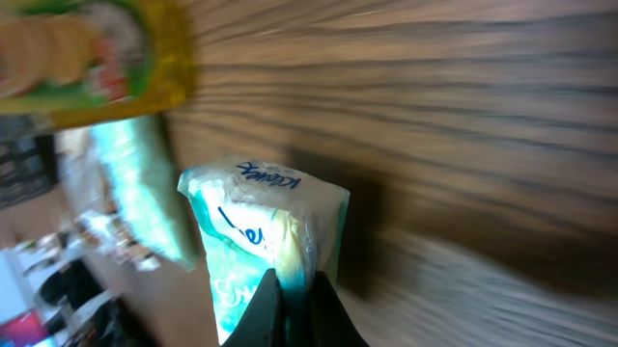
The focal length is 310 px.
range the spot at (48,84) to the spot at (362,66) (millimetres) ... 121
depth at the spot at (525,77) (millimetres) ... 68
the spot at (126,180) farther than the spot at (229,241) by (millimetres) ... 123
